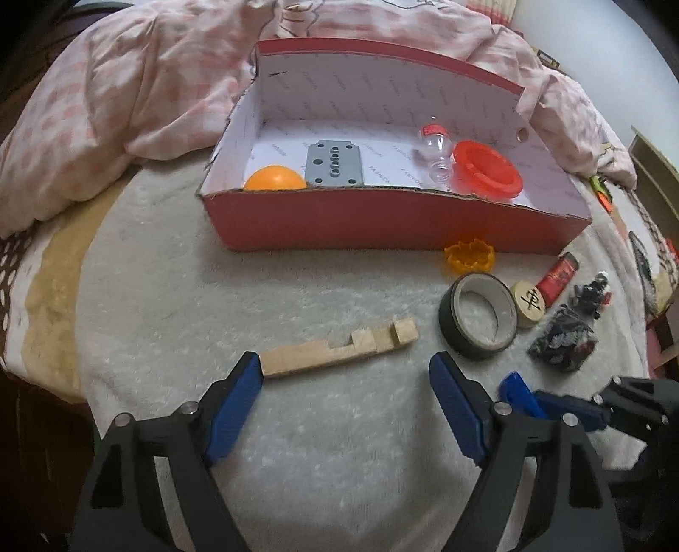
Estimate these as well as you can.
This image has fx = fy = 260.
Operator: In this picture, how far from the camera is the red box at column 381, row 220? (Unit: millimetres)
Robot: 134
Operator: What distance is the spot at column 500, row 361 from the camera at? (Unit: millimetres)
Robot: 128
Operator: Distance of the spot at column 387, row 155 from the lens? (Unit: millimetres)
Robot: 202
Operator: From where the camera stands, is the spot at column 408, row 425 or the spot at column 374, row 303 closer?
Robot: spot at column 408, row 425
Operator: Which is closer to the camera if you compare the spot at column 179, row 206 and the spot at column 245, row 351?
Robot: spot at column 245, row 351
Operator: what depth is the wooden block at column 335, row 347 at
(Unit: millimetres)
Robot: 127
Operator: Tell me if the spot at column 344, row 271 is nearer to the camera than 300 millimeters. Return a boolean.
Robot: true
